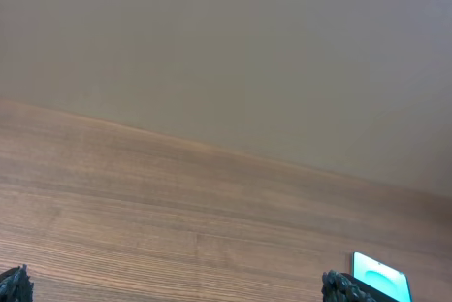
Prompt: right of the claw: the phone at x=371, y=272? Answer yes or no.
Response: yes

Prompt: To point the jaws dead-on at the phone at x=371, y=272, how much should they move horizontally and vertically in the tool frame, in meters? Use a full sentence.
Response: The sideways and vertical offset from the gripper's axis to the phone at x=371, y=272 is 0.240 meters to the right and 0.213 meters down.

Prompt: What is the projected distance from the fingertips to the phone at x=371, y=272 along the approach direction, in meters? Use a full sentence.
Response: The forward offset of the phone at x=371, y=272 from the gripper's fingertips along the tool axis is 0.232 meters.

